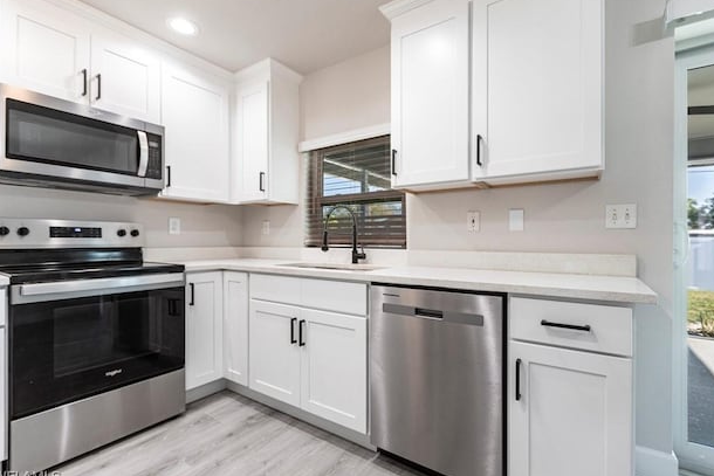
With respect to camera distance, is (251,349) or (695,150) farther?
(251,349)

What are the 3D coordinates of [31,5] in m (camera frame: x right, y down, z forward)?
(-1.66, -1.19, 1.77)

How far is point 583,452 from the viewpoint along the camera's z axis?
119cm

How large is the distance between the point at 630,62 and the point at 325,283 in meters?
1.76

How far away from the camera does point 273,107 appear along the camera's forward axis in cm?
262

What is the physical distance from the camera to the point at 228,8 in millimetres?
2008

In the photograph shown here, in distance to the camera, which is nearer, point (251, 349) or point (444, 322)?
point (444, 322)

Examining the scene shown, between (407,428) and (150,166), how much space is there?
6.97ft

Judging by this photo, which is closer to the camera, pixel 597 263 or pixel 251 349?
pixel 597 263

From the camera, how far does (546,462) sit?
4.13ft

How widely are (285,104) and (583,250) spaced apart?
2252 millimetres

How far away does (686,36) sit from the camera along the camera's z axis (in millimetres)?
1566

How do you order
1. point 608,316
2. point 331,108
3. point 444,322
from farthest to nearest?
point 331,108, point 444,322, point 608,316

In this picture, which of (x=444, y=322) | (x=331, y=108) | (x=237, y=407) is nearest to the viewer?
(x=444, y=322)

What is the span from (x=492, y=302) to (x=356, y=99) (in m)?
1.83

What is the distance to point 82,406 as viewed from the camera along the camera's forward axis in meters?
1.66

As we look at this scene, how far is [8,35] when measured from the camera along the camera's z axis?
1698 mm

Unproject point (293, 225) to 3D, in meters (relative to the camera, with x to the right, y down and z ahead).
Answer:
(-0.53, -0.11, 2.87)

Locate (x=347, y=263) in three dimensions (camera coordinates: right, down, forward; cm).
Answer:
(-7, 19, 253)

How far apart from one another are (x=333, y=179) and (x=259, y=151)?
1.96ft

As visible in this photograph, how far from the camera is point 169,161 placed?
236 cm

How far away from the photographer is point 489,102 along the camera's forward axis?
1.65 m

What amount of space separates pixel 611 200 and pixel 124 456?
104 inches
